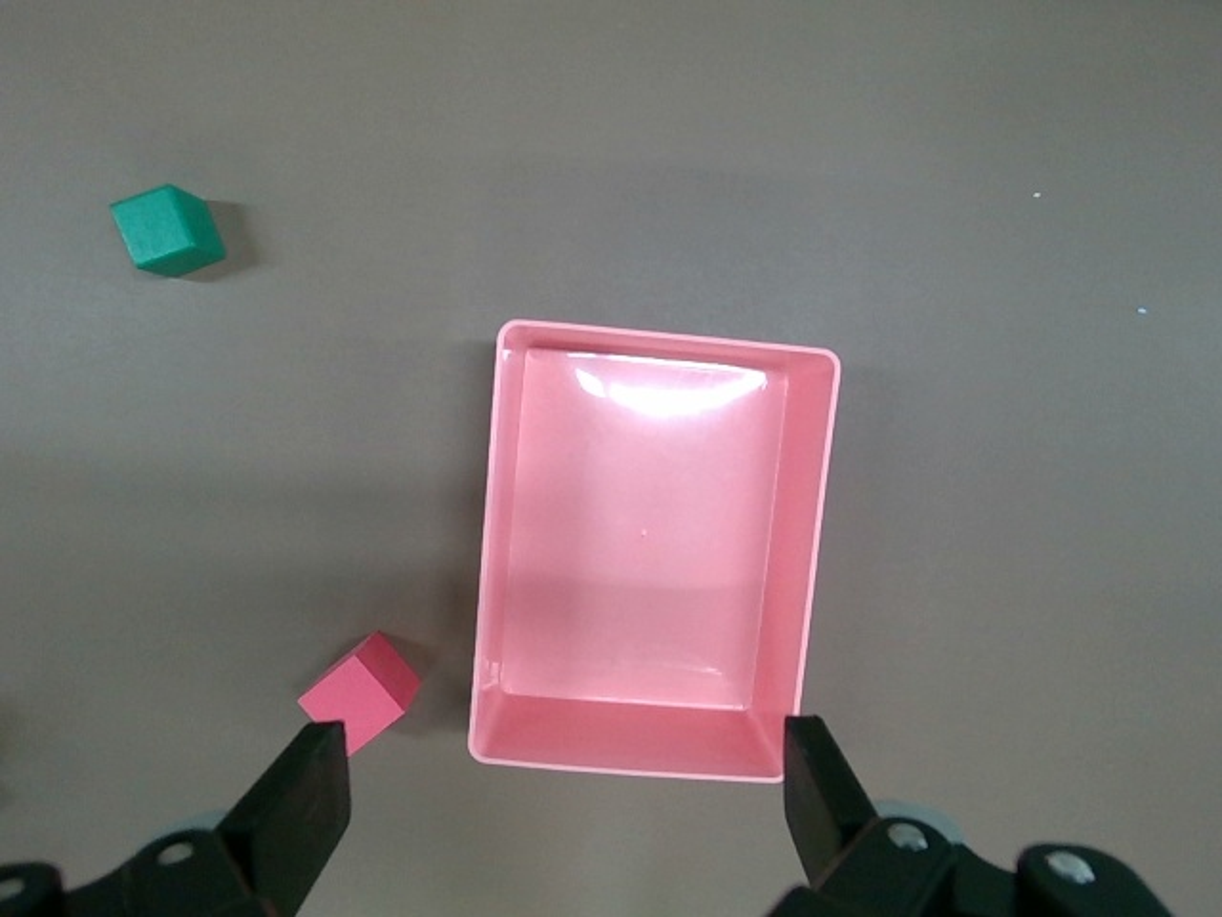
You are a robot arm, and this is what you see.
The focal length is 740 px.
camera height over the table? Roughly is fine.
It's 61 cm up.
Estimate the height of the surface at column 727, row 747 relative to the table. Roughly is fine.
Its height is 5 cm.
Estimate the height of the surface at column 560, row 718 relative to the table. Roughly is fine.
Its height is 3 cm.
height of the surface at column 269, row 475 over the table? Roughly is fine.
Its height is 0 cm.
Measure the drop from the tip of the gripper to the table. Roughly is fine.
The tips are 45 cm up.
